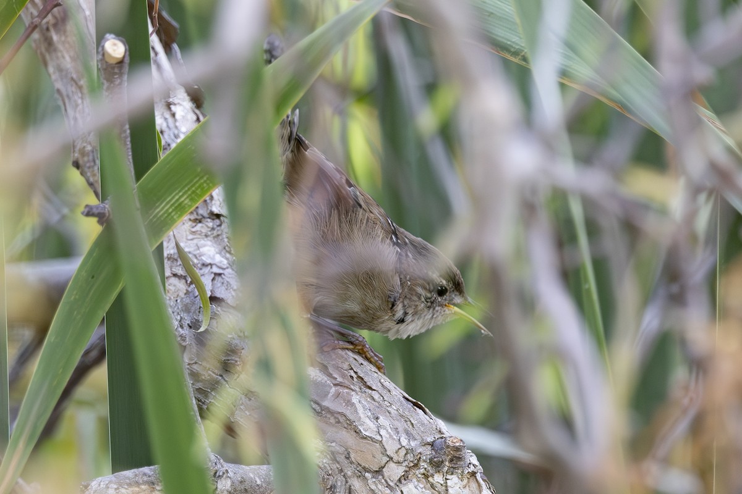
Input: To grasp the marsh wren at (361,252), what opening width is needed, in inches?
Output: The marsh wren at (361,252) has a width of 1.9 in.
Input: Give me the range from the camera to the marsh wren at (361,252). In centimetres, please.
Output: The distance between the lens and the marsh wren at (361,252) is 37.9 cm.
